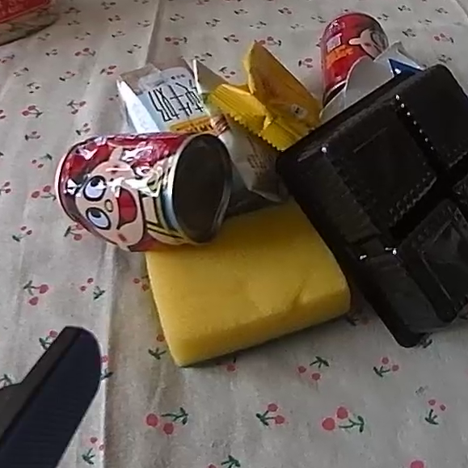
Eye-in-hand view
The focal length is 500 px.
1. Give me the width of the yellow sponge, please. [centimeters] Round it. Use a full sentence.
In reality, the yellow sponge is 8 cm wide.
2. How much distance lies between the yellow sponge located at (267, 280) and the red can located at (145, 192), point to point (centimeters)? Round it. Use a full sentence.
The real-world distance between the yellow sponge located at (267, 280) and the red can located at (145, 192) is approximately 7 cm.
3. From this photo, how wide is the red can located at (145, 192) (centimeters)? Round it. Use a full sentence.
The width of the red can located at (145, 192) is 5 cm.
